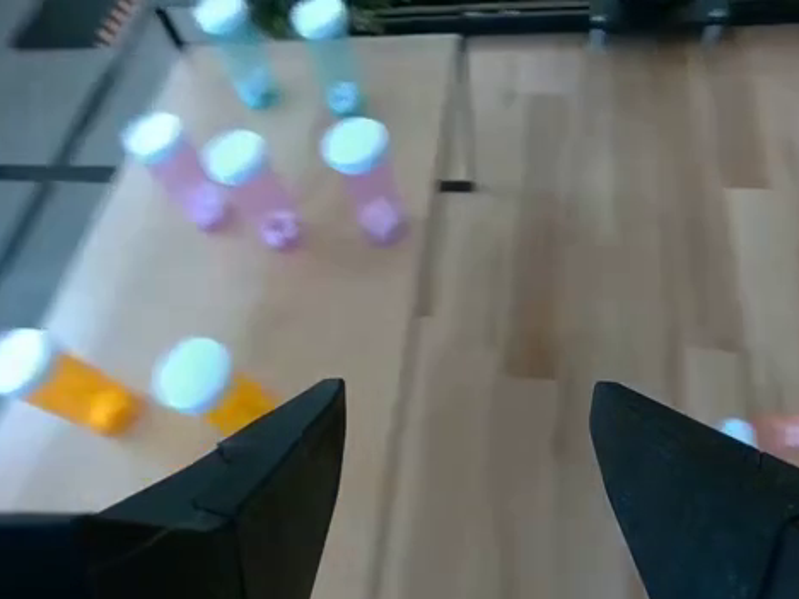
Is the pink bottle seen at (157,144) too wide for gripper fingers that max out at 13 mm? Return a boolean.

true

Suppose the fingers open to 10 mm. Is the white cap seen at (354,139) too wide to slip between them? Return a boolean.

true

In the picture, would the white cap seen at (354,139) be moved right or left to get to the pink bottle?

left

